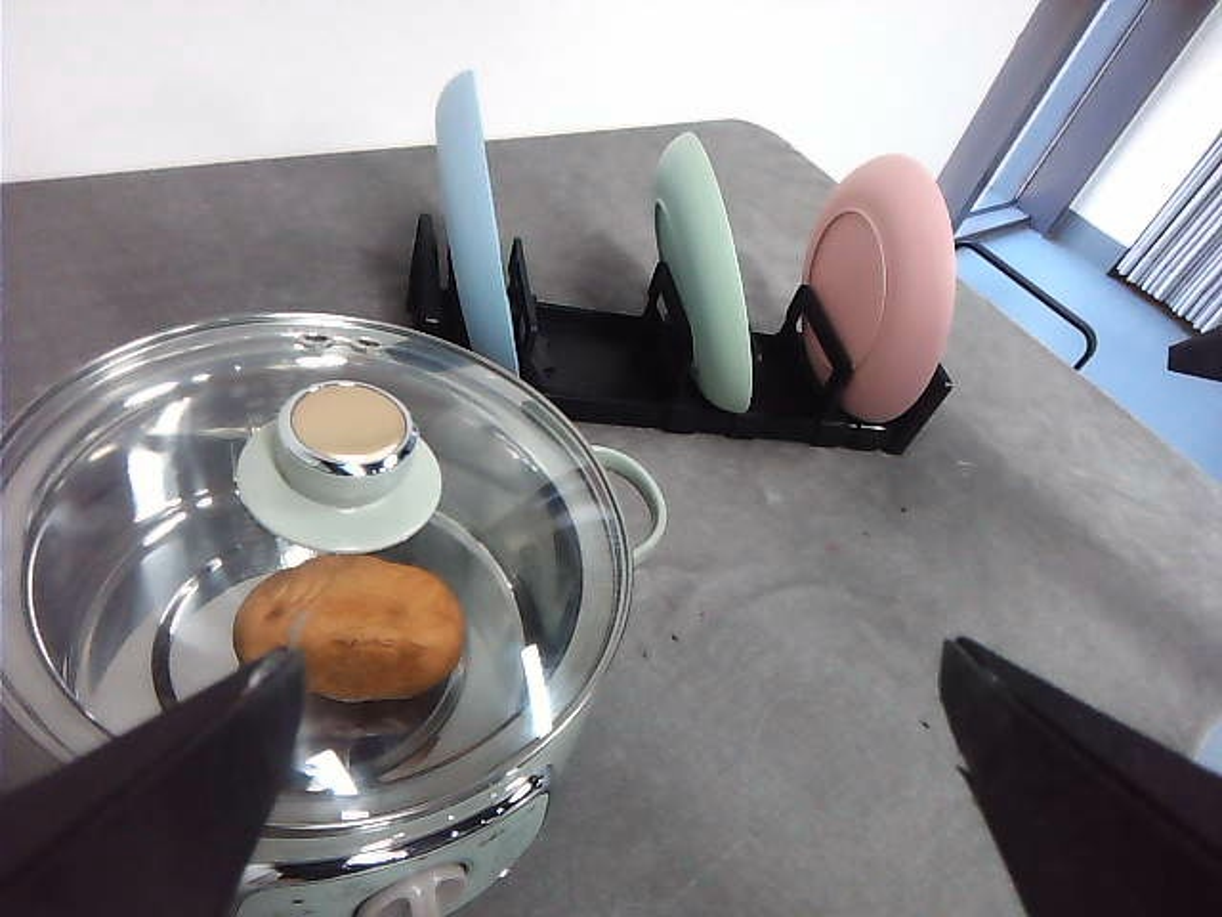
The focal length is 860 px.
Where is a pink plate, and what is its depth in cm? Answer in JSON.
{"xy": [881, 256], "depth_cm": 59.9}
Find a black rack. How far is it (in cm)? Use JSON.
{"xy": [608, 367], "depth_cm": 68.1}
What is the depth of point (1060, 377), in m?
0.909
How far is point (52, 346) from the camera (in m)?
0.533
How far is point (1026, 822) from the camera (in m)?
0.091
